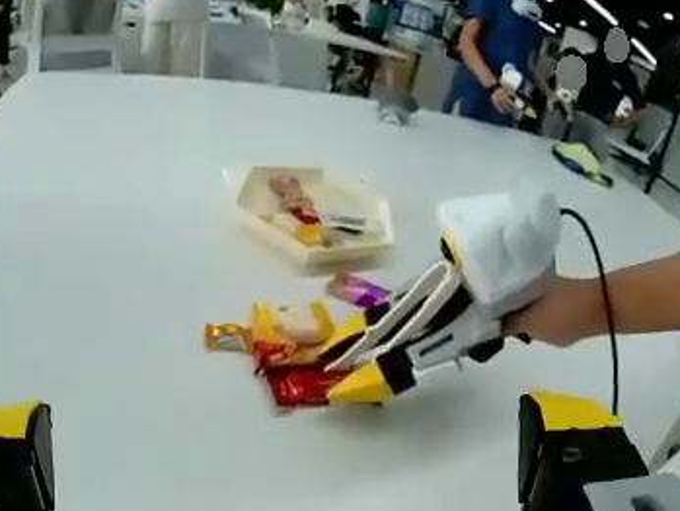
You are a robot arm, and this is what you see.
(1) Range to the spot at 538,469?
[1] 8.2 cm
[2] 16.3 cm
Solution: 1
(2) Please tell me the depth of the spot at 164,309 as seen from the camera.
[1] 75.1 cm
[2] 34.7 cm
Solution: 2
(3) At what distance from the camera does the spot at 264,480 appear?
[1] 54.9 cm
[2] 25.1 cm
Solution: 2
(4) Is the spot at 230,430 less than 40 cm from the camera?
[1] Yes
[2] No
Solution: 1
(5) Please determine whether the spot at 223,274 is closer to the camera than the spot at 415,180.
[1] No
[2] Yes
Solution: 2
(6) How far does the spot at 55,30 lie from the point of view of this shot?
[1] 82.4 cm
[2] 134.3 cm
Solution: 2
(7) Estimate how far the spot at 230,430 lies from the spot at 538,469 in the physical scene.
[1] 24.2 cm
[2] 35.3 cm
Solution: 1
